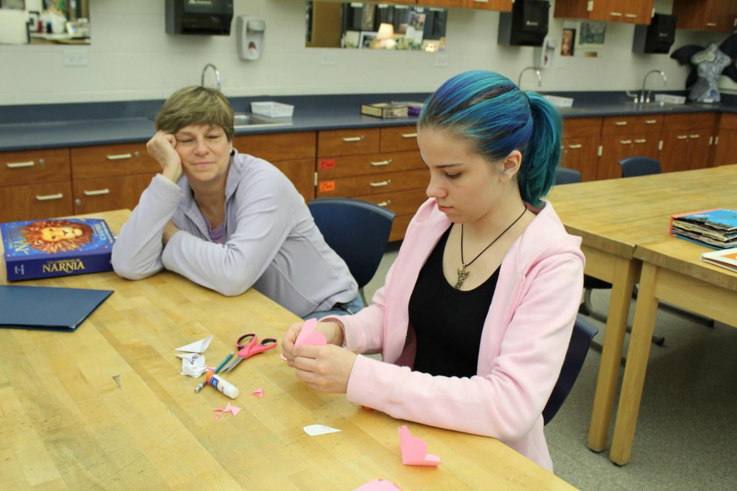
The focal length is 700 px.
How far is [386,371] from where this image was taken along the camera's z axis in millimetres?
1259

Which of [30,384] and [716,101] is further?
[716,101]

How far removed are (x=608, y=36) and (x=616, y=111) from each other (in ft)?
3.49

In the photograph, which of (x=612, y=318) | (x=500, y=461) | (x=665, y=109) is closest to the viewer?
(x=500, y=461)

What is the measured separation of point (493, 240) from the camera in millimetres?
1494

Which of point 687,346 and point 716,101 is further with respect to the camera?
point 716,101

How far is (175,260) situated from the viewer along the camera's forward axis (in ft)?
6.30

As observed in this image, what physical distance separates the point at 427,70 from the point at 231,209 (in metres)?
3.67

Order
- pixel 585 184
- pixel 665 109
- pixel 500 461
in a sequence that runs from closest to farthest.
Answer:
pixel 500 461 → pixel 585 184 → pixel 665 109

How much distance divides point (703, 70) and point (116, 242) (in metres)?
6.66

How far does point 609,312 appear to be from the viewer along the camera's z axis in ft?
8.11

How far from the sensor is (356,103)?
503 centimetres

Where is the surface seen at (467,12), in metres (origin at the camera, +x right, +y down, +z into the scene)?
(0.77, -1.84, 5.46)

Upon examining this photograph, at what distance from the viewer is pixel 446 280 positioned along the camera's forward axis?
153 centimetres

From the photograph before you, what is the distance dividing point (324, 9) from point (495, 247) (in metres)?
3.68

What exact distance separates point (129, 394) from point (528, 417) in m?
0.75

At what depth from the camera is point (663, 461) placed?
8.34 ft

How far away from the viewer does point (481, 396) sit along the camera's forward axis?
1.23 metres

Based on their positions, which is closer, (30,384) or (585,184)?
(30,384)

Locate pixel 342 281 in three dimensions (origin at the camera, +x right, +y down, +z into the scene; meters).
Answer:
(-0.08, 0.11, 2.20)

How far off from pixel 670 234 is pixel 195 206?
1625 millimetres

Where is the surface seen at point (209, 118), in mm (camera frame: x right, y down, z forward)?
(-460, -366, 2006)

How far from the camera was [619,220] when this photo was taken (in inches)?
104
